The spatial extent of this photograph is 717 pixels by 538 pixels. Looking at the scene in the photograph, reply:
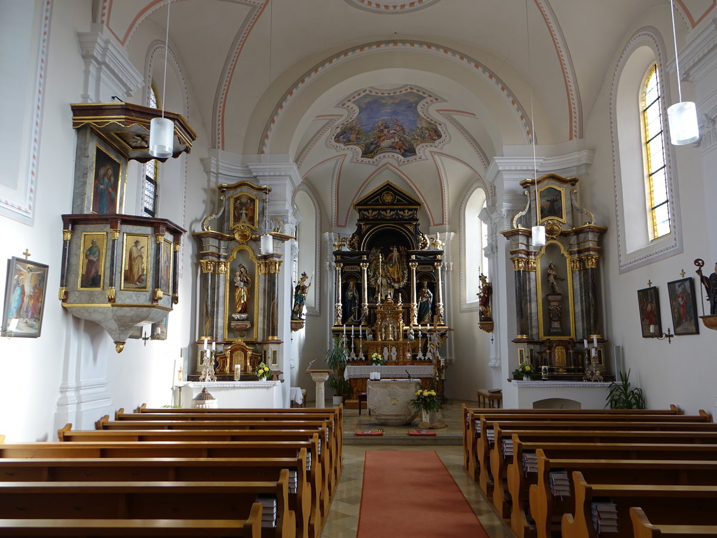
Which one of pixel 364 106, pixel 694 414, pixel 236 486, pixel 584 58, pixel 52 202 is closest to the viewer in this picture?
pixel 236 486

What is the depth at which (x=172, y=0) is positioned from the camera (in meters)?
9.05

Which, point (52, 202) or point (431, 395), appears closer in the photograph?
point (52, 202)

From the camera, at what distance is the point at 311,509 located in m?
4.88

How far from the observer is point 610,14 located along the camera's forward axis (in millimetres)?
9797

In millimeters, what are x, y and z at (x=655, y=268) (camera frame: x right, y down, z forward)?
(4551, -5, 8734)

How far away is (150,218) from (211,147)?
19.8 ft

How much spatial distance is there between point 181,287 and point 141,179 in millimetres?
2530

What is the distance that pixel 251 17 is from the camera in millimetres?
10633

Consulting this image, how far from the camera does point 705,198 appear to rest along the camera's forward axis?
7.05 meters

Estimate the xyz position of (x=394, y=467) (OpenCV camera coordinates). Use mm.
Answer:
(503, 2755, 7934)

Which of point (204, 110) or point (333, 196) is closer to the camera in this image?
point (204, 110)

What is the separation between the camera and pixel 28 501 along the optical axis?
3.44 meters

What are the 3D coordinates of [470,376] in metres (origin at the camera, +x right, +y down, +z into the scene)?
(3.38, 3.24, 17.23)

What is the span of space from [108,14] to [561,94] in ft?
27.6

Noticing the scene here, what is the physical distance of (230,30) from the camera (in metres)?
10.8

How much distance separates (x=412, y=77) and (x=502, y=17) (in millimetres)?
2319

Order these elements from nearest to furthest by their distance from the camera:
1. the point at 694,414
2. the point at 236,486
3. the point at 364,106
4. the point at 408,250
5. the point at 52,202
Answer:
the point at 236,486
the point at 52,202
the point at 694,414
the point at 364,106
the point at 408,250

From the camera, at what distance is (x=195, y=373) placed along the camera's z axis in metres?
10.8

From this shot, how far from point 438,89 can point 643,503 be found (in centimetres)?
1079

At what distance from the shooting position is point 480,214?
14.6 metres

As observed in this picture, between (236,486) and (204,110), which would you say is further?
(204,110)

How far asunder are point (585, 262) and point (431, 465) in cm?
519
